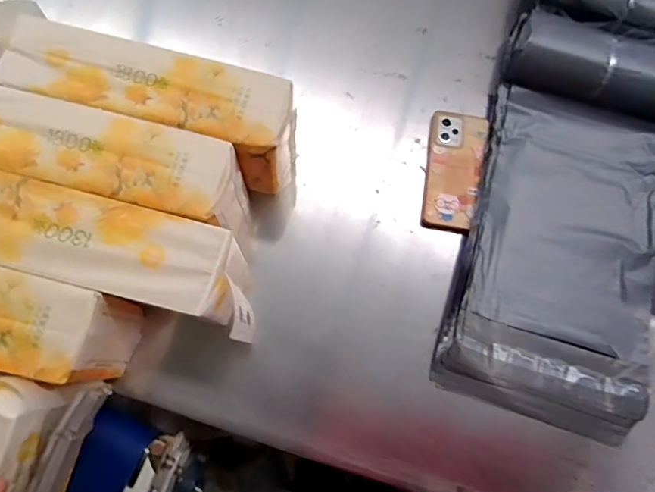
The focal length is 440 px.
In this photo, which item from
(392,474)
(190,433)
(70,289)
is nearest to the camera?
(70,289)

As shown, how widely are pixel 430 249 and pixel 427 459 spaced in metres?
0.249

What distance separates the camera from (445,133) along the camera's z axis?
60.0 cm

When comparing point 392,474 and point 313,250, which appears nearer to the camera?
point 392,474

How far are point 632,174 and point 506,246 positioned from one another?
22.1 centimetres

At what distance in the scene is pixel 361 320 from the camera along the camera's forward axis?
0.555 m

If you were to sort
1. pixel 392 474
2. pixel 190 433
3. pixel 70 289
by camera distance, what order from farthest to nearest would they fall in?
pixel 190 433, pixel 392 474, pixel 70 289

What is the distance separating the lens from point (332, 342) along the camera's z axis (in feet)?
1.798

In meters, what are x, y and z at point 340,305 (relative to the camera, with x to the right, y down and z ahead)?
(0.016, 0.076, 0.556)

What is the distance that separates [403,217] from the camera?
0.575m

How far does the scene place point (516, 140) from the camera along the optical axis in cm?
60.3

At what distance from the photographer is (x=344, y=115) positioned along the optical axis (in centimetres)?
61.0

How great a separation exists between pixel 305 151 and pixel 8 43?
350mm

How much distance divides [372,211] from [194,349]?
0.927ft

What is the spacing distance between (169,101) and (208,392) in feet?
1.063

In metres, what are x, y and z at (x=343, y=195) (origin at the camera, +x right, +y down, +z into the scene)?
(0.021, -0.067, 0.586)

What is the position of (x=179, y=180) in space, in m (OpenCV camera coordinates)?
(-0.147, -0.066, 0.430)

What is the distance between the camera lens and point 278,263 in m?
0.557

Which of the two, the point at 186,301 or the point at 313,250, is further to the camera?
the point at 313,250

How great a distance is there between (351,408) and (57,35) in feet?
1.757

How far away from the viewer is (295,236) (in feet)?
1.874

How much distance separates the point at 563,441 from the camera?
51.8 cm
